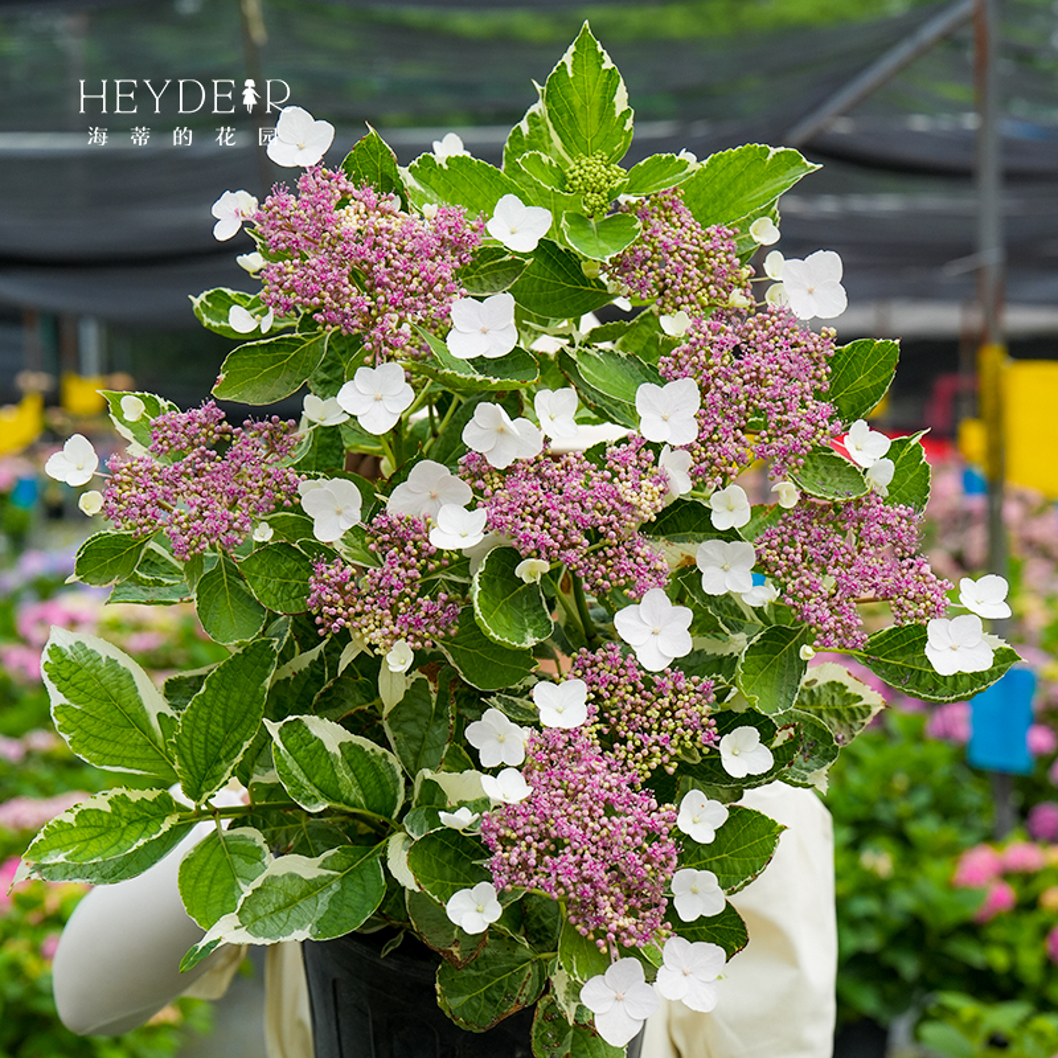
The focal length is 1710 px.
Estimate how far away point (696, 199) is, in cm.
99.0
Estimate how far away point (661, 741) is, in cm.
89.3
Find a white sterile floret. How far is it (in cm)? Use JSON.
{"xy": [620, 1001], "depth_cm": 87.2}
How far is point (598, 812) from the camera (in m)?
0.859
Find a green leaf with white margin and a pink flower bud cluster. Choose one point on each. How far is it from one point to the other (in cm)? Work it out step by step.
Green leaf with white margin: at (107, 837), depth ≈ 92.2 cm
Pink flower bud cluster: at (361, 262), depth ≈ 90.9 cm
Offset across the image ≈ 33.8 cm
Depth offset = 92.2 - 90.9 = 1.3 cm
Straight-line distance = sqrt(offset across the image^2 + depth offset^2) = sqrt(33.8^2 + 1.3^2) = 33.8 cm
